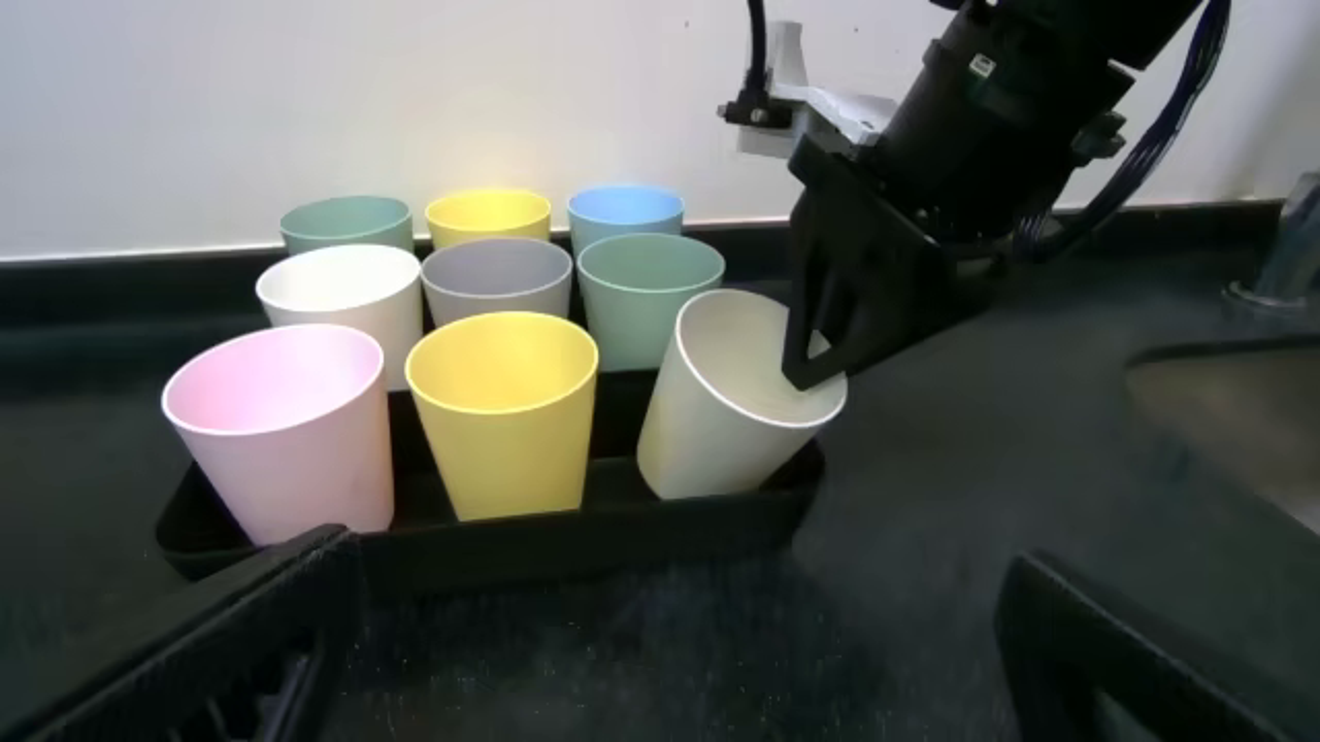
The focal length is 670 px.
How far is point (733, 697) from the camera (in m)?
0.24
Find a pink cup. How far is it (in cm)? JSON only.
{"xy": [273, 402], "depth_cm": 28.1}
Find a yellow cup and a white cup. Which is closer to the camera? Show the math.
Yellow cup: at (502, 367), depth ≈ 28.9 cm
White cup: at (731, 423), depth ≈ 24.8 cm
Comparison: 24.8 < 28.9
Closer to the camera: white cup
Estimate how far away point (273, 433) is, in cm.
22.6
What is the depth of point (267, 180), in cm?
43.9
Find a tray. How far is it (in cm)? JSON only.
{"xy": [438, 555], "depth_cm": 26.3}
